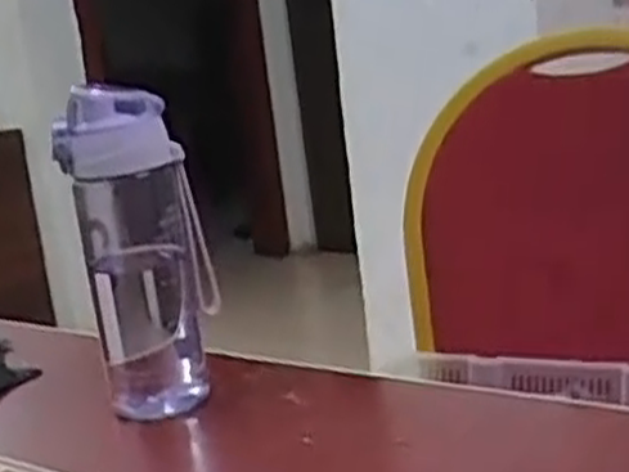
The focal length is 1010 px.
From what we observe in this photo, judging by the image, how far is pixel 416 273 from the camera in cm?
130.3

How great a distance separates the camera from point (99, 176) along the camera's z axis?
0.646 meters

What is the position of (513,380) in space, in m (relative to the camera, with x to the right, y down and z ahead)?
(0.230, 0.166, 1.177)

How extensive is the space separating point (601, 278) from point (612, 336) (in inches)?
5.00

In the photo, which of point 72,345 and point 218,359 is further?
point 72,345

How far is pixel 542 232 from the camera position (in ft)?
4.094

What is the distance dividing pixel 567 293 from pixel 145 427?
80.3 cm

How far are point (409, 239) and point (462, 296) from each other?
13.4 cm

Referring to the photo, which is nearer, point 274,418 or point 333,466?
point 333,466

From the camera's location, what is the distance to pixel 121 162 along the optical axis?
2.136ft

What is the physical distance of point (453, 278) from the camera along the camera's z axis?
131.3 centimetres

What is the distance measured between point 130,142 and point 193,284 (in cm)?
10.5

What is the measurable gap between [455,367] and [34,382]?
1.923 ft

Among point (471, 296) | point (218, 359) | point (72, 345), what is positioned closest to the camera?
point (218, 359)

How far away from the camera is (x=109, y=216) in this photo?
68.4 centimetres

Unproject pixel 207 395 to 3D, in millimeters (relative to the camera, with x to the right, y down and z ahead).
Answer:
(-74, 110, 693)

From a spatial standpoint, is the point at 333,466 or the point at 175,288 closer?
the point at 333,466

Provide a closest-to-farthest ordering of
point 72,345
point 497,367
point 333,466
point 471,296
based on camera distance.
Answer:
point 333,466
point 72,345
point 497,367
point 471,296

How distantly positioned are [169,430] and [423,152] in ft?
1.903

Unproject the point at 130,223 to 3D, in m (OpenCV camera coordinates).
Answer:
(-0.125, -0.009, 0.679)

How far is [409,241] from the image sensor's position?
1248 mm

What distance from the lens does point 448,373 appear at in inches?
48.61

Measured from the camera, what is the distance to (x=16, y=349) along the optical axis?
84.9 cm
